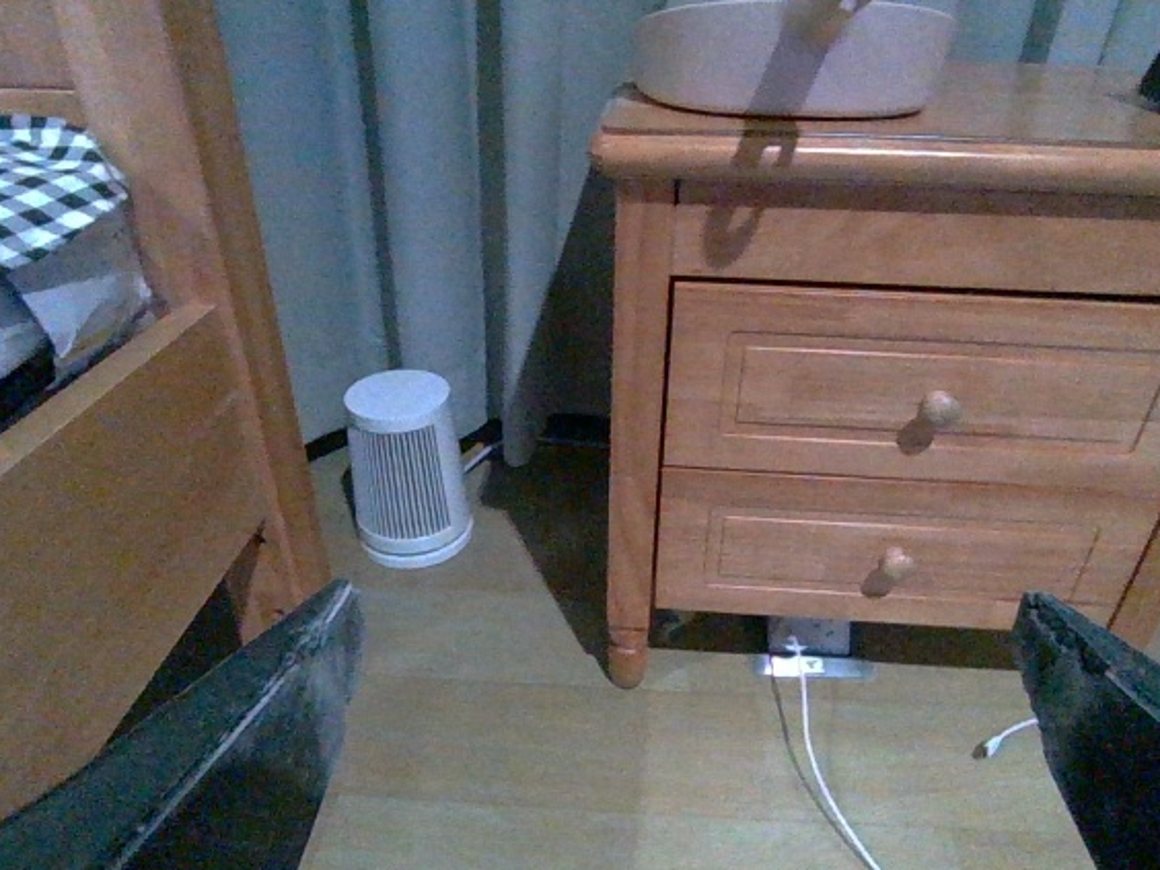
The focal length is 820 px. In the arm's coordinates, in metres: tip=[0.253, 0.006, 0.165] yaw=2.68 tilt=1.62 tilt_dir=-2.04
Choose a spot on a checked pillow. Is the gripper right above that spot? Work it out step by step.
Checked pillow: at (29, 186)
Where the gripper would land: below the picture
Offset right in the picture ≈ -0.286 m
Offset up in the picture ≈ 0.323 m
Picture right, in the arm's axes = (cos(yaw), sin(yaw)) = (cos(2.68), sin(2.68)) = (-0.895, 0.445)
Picture up, in the arm's axes = (-sin(yaw), cos(yaw)) = (-0.445, -0.895)
Move = offset right × picture right + offset up × picture up = -0.286 × (-0.895, 0.445) + 0.323 × (-0.445, -0.895) = (0.112, -0.416) m
Target = tip + move = (0.253, 0.006) + (0.112, -0.416) = (0.365, -0.410) m
Length of the move = √(0.112² + (-0.416)²) = 0.431 m
Lined up (within 0.02 m)? 0.431 ≥ 0.02, so no
